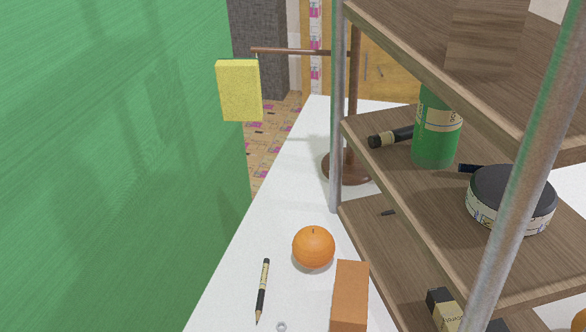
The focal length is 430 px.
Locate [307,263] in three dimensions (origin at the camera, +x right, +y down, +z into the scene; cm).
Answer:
(2.0, 14.1, 62.5)

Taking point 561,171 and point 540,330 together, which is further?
point 561,171

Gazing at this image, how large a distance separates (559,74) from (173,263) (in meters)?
0.873

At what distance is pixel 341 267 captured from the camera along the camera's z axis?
0.568 meters

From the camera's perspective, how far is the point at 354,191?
791 millimetres

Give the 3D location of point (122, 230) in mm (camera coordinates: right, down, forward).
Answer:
(-300, 114, 759)

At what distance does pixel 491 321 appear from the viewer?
1.716 ft

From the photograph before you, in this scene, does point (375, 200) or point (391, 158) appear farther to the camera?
point (375, 200)

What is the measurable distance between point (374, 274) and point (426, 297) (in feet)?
0.252

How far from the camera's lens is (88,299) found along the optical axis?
69.9cm

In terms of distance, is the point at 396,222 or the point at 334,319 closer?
the point at 334,319

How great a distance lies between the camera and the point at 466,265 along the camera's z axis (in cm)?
41.5

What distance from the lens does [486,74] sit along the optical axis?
1.161 ft

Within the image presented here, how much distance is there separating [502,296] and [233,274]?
38.5 centimetres

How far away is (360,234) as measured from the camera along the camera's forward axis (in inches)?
26.90

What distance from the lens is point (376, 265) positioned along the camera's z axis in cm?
63.4

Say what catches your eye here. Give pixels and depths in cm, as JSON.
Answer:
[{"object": "marker", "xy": [390, 137], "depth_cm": 56.8}, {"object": "block", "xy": [350, 297], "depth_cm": 53.2}, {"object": "sponge", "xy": [240, 88], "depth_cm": 72.3}, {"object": "pen", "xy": [262, 289], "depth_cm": 61.6}]

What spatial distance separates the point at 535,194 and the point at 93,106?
0.597 meters
